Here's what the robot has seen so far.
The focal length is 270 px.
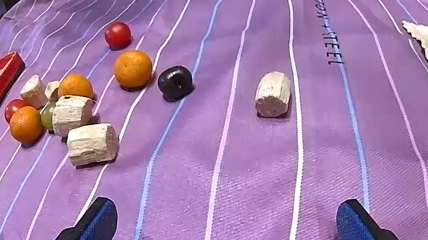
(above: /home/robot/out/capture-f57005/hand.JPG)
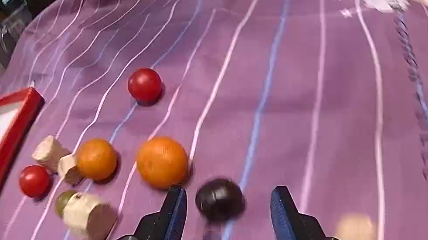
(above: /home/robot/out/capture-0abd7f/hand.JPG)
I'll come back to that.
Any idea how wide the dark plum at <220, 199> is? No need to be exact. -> That'd be about 3 centimetres.
